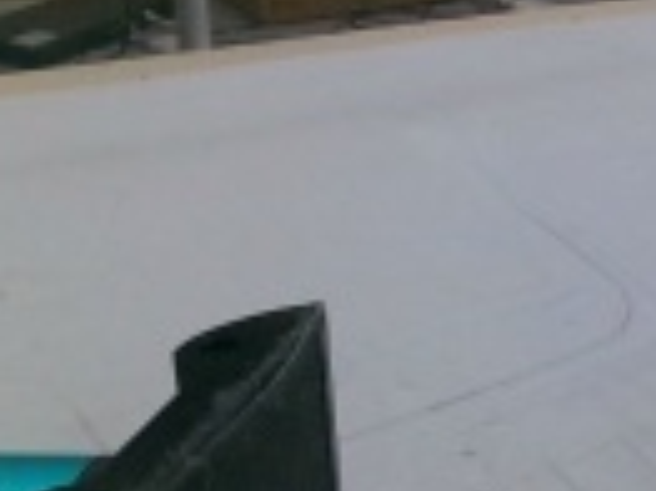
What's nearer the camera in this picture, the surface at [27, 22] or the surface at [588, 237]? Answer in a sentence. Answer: When the surface at [27, 22] and the surface at [588, 237] are compared by distance to the camera, the closer is the surface at [588, 237].
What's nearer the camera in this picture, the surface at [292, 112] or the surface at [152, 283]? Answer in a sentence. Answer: When the surface at [292, 112] and the surface at [152, 283] are compared by distance to the camera, the closer is the surface at [152, 283].
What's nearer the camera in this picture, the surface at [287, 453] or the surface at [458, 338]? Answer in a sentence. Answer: When the surface at [287, 453] and the surface at [458, 338] are compared by distance to the camera, the closer is the surface at [287, 453].
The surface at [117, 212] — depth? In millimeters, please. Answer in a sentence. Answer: By my estimate, the surface at [117, 212] is 349 millimetres from the camera.
